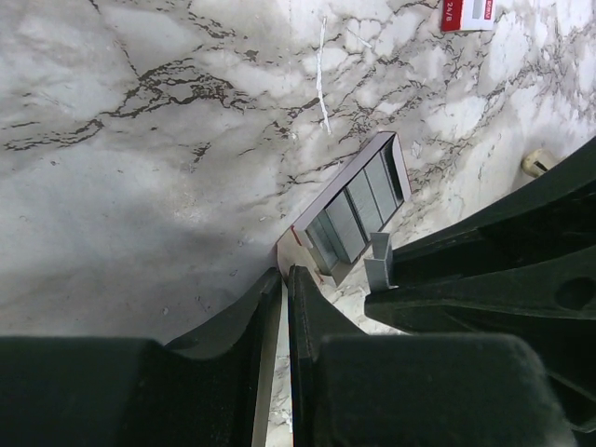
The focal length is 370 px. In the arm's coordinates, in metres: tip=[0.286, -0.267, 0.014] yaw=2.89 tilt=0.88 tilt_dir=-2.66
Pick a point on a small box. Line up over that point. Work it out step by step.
Small box: pixel (462, 14)
Spot straight below the gripper: (278, 270)
Gap right in the image ≈ 0.112 m
Gap up in the image ≈ 0.108 m
Image right, in the arm's axes = (cos(yaw), sin(yaw)) = (cos(2.89), sin(2.89)) = (-0.969, 0.249)
Image up, in the arm's axes = (-sin(yaw), cos(yaw)) = (-0.249, -0.969)
Move = gap right × image right + gap up × image up = 0.112 × (-0.969, 0.249) + 0.108 × (-0.249, -0.969) = (-0.135, -0.077) m
New position = tip + move = (0.286, -0.267) + (-0.135, -0.077) = (0.151, -0.344) m
Length of the move = √((-0.135)² + (-0.077)²) = 0.155 m
Lined up already (within 0.02 m)? 0.155 ≥ 0.02, so no
